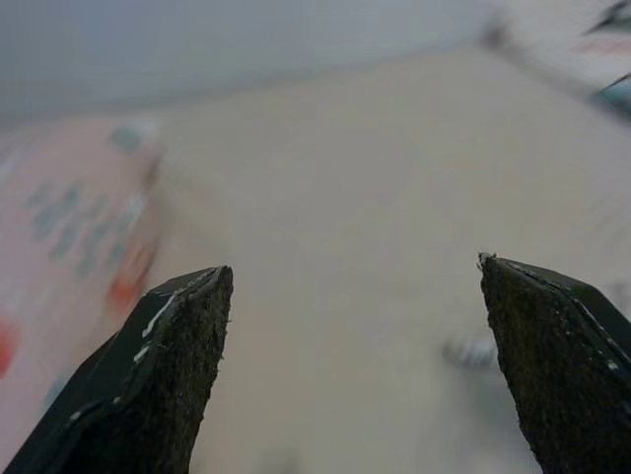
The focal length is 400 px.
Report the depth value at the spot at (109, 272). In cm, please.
36.8
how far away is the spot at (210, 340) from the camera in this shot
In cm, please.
9.2
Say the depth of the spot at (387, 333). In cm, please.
41.5
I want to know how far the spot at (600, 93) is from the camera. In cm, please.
71.2
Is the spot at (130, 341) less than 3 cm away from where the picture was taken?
No.
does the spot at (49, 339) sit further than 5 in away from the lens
Yes.
